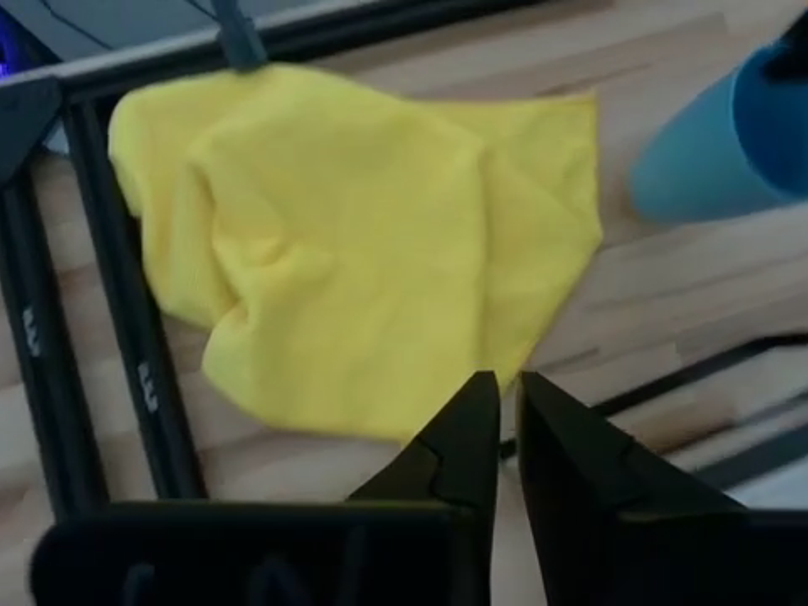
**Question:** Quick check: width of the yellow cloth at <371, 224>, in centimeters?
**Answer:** Probably around 26.7 centimeters.

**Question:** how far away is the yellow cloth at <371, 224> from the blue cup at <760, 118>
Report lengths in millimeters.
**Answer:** 226 millimeters

